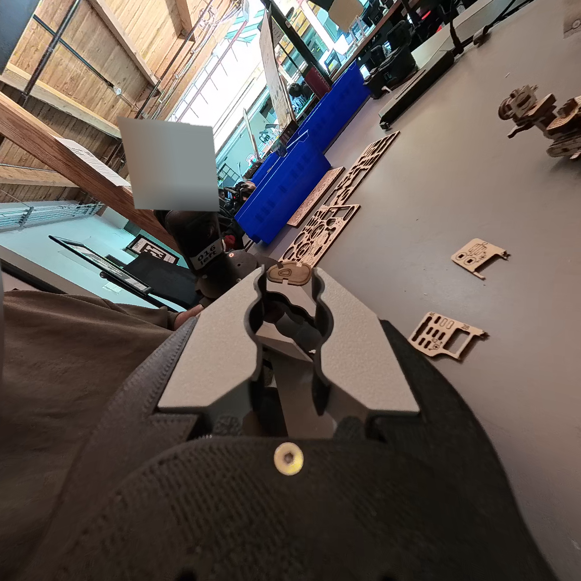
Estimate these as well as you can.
Q1. Estimate the distance between the camera and the point at 448,123. [meters] Tell me briefly.
A1. Around 0.312 metres.

Q2. Give me the depth of the point at 21,252. [meters] Tell me briefly.
A2. The depth is 3.193 metres.

Q3. Is the point at 325,58 at a shallower depth than the point at 515,228? Reply YES or NO.
A3. NO

Q4. What depth does the camera see the point at 495,426 at, in meters? Tell me briefly.
A4. Depth: 0.115 metres.

